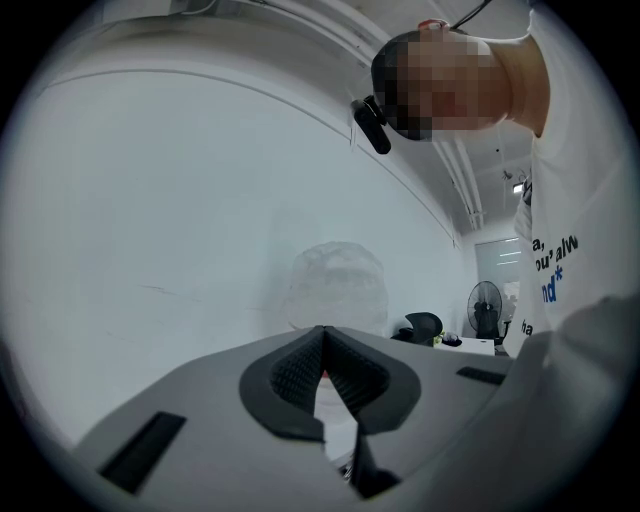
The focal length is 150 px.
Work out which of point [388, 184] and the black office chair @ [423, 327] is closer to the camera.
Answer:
black office chair @ [423, 327]
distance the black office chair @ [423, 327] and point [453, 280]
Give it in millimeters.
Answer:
1862
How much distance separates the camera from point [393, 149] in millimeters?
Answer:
1200
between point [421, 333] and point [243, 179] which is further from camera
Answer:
point [421, 333]
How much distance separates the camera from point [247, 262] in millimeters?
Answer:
415
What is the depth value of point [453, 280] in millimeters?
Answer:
1862
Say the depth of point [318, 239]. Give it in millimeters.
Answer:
566
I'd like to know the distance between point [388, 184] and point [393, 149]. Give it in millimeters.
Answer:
607
